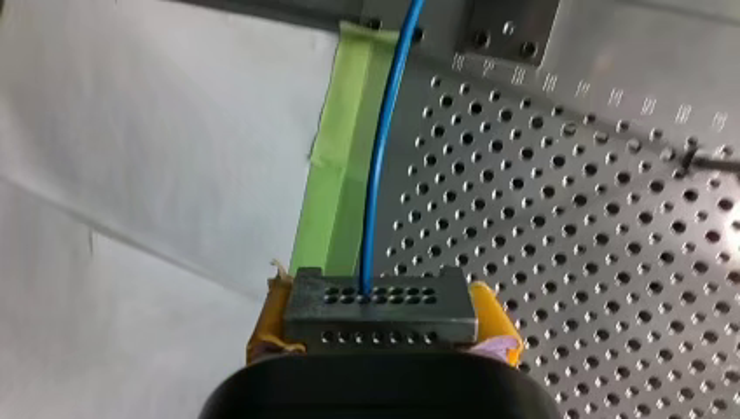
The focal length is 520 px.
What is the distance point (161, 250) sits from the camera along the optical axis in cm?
44.1

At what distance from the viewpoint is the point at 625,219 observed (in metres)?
0.335

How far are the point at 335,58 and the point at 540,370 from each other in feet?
0.852

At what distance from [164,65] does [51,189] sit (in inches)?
6.58

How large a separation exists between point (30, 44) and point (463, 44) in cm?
36.4

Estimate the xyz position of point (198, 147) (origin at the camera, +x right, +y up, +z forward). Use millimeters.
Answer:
(-136, 60, 412)

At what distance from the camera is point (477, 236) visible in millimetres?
362

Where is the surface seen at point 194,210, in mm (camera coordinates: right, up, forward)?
(-143, 11, 423)

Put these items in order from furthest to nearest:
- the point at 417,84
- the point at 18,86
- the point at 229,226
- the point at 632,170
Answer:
1. the point at 18,86
2. the point at 229,226
3. the point at 417,84
4. the point at 632,170

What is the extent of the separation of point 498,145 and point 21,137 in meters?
0.414

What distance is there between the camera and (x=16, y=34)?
44.6 centimetres

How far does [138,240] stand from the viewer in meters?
0.448

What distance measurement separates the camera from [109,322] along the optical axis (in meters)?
0.471

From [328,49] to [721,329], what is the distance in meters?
0.315

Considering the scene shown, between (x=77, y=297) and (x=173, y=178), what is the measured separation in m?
0.157

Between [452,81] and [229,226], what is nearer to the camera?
[452,81]

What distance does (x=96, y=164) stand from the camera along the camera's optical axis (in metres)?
0.449

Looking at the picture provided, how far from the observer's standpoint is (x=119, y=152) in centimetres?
43.8

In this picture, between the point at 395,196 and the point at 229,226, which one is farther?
the point at 229,226

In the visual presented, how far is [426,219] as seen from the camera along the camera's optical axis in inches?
14.54

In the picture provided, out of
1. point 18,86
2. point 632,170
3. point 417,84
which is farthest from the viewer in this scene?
point 18,86

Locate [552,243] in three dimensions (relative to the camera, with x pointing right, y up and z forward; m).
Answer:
(0.120, -0.013, 0.351)

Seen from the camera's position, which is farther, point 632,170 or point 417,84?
point 417,84
